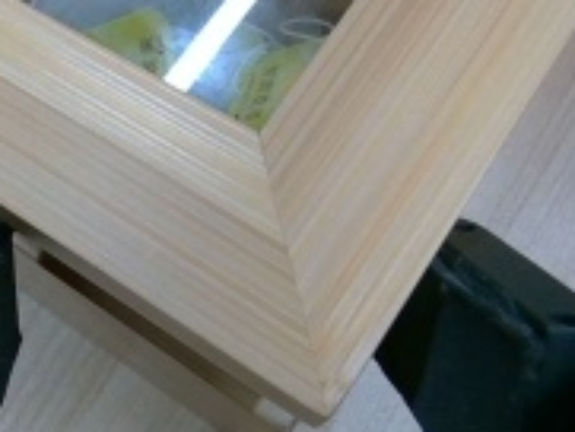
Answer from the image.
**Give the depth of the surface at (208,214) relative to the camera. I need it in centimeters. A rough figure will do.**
approximately 8cm

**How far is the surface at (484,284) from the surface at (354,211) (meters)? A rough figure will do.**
approximately 0.02m

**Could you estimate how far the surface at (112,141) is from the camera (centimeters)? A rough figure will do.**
approximately 8cm

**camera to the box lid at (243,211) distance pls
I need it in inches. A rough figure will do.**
approximately 3in

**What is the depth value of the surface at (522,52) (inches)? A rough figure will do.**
approximately 4in

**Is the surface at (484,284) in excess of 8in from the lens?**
no

